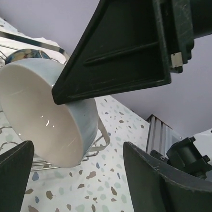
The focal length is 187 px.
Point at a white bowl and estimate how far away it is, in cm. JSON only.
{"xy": [43, 120], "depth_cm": 19.1}
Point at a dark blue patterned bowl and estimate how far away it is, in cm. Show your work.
Location: (24, 54)
Edge pixels: (6, 57), (45, 53)
Apparent size = √((45 - 6)² + (57 - 53)²) = 39 px
Physical size ≈ 8.0 cm
Depth = focal length · physical size / apparent size = 187 · 8.0 / 39 = 38.4 cm
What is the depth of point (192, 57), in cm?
57.5
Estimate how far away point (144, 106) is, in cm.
71.6
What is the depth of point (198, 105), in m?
0.642
